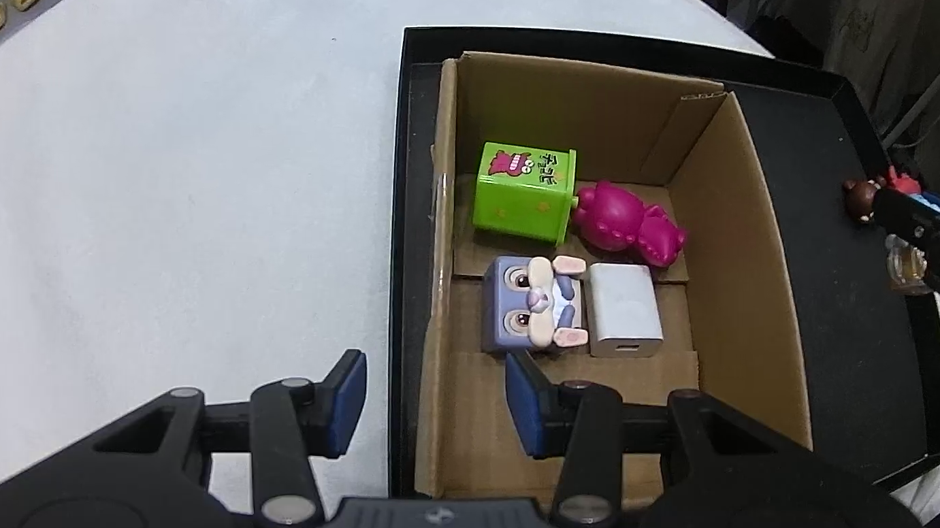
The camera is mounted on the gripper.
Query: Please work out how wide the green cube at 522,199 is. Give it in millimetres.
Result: 49 mm
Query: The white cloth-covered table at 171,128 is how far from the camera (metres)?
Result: The white cloth-covered table at 171,128 sits about 0.339 m away.
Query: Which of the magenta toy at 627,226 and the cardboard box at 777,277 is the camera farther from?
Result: The magenta toy, by depth.
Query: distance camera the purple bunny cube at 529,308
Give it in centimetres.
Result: About 22.9 cm.
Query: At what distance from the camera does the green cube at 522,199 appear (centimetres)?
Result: 24.8 cm or so.
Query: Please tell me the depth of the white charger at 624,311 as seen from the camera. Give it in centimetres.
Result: About 24.1 cm from the camera.
